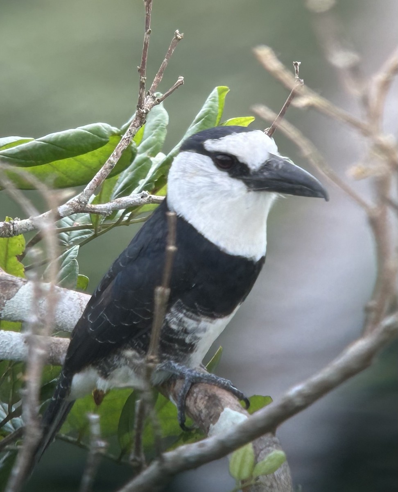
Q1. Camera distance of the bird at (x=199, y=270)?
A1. Looks like 51.4 centimetres.

